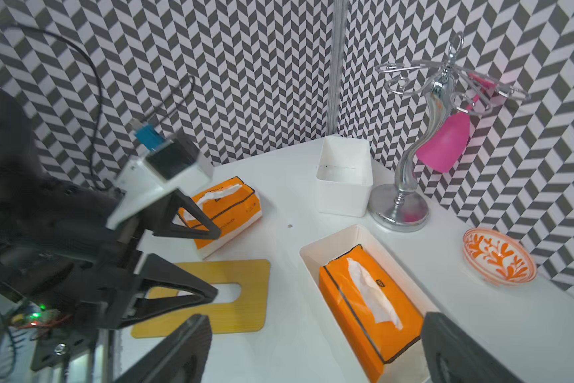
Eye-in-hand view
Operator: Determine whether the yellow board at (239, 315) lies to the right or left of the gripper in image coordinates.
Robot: Left.
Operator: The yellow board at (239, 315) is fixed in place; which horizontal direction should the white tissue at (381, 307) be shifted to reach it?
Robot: Left.
